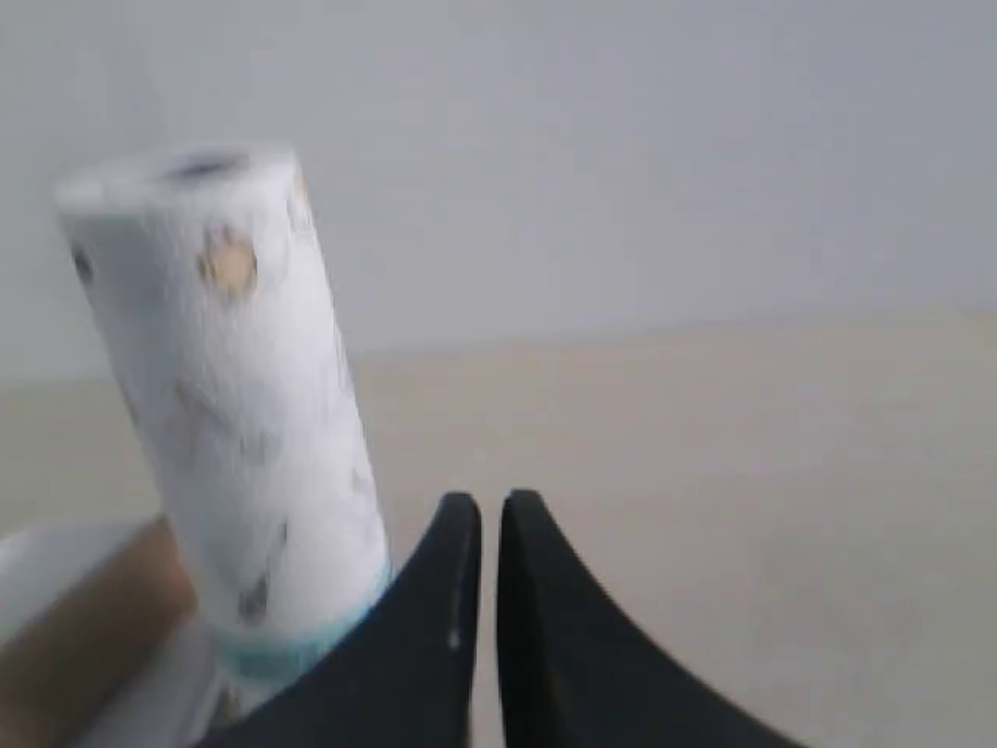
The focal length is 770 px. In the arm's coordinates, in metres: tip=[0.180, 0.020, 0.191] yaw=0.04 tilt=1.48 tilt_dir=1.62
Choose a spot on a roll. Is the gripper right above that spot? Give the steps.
Roll: at (195, 250)
Going straight down, the gripper lands: below the picture
Error right in the picture ≈ -0.091 m
Error up in the picture ≈ 0.138 m
Picture right, in the arm's axes = (cos(yaw), sin(yaw)) = (cos(0.04), sin(0.04)) = (0.999, 0.040)
Picture up, in the arm's axes = (-sin(yaw), cos(yaw)) = (-0.040, 0.999)
Move = error right × picture right + error up × picture up = -0.091 × (0.999, 0.040) + 0.138 × (-0.040, 0.999) = (-0.096, 0.134) m
Goal = tip + move = (0.180, 0.020) + (-0.096, 0.134) = (0.084, 0.154) m
Distance to move = √((-0.096)² + 0.134²) = 0.165 m
Lined up (within 0.02 m)? 0.165 ≥ 0.02, so no
